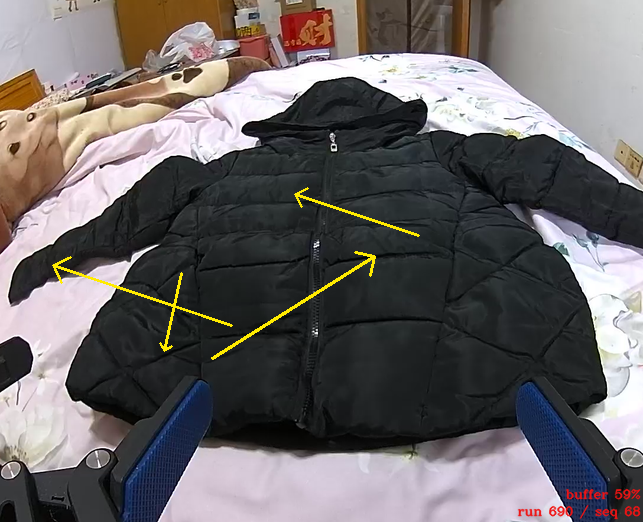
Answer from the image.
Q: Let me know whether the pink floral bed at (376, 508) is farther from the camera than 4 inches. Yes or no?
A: yes
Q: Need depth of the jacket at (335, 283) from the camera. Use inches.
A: around 13.2 inches
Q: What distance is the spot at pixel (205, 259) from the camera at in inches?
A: around 15.3 inches
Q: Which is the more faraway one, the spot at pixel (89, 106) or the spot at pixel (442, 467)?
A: the spot at pixel (89, 106)
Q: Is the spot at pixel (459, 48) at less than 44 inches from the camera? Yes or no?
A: no
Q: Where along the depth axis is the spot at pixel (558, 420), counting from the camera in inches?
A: around 2.9 inches
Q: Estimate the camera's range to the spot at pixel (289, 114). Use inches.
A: around 27.8 inches
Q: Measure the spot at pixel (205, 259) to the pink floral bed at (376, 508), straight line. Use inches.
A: around 11.8 inches
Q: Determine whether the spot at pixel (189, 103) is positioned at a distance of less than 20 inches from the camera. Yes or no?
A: no
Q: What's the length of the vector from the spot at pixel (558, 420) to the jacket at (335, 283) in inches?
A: around 10.6 inches
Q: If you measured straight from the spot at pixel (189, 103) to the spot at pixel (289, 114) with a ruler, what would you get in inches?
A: around 18.6 inches
